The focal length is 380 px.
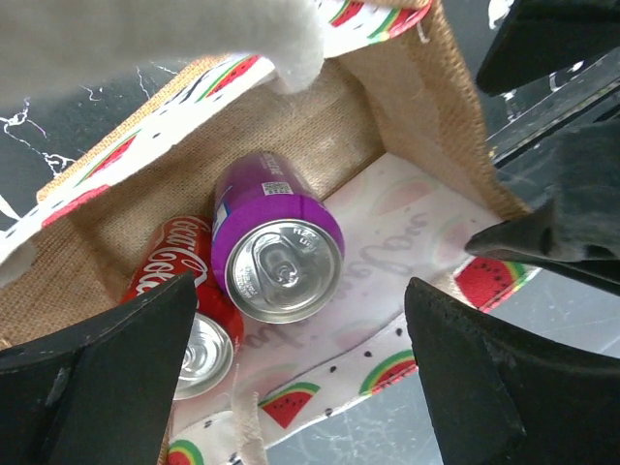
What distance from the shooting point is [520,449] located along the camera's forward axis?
0.07 meters

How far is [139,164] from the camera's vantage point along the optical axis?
0.12 metres

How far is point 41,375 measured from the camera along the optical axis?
0.06m

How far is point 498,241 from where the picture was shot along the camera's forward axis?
140mm

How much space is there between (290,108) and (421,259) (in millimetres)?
132

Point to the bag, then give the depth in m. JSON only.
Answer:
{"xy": [426, 126], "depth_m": 0.182}

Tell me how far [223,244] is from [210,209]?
0.11 metres

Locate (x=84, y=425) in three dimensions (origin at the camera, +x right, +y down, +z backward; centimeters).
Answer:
(-4.4, 3.9, -7.6)

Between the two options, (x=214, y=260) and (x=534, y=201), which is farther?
(x=534, y=201)

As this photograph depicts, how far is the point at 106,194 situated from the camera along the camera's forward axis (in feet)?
0.82

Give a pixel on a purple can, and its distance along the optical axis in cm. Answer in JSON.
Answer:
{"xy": [278, 242], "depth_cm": 16.5}

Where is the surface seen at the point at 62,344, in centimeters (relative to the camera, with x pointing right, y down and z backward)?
(-5.1, 2.3, -8.0)

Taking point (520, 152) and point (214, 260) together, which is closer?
point (214, 260)

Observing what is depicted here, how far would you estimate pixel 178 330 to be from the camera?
13.1 cm

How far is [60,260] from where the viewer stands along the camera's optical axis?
20.1 cm

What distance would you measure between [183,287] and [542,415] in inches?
4.38

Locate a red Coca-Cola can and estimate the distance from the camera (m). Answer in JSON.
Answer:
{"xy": [219, 306], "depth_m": 0.180}

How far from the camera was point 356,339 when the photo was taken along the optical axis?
0.19m

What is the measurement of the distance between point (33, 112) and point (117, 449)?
0.729 ft
